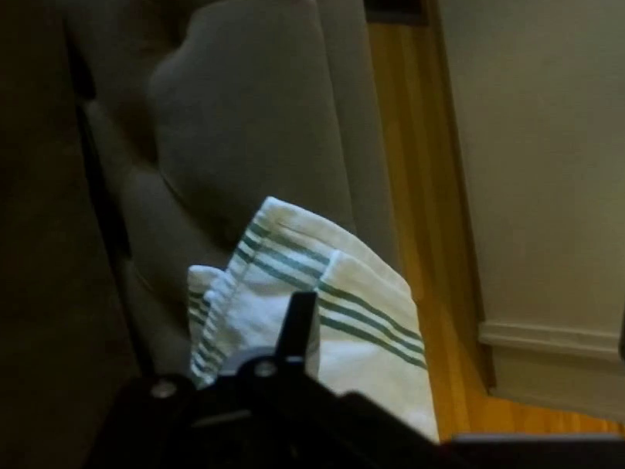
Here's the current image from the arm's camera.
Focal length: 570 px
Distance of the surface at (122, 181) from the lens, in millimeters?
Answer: 542 millimeters
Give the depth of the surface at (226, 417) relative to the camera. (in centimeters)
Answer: 11.2 centimeters
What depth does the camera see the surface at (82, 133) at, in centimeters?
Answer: 56.3 centimeters
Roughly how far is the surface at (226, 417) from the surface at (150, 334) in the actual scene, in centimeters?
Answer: 52.7 centimeters
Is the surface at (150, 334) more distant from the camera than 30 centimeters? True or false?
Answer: True
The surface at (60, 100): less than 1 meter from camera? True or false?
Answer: True
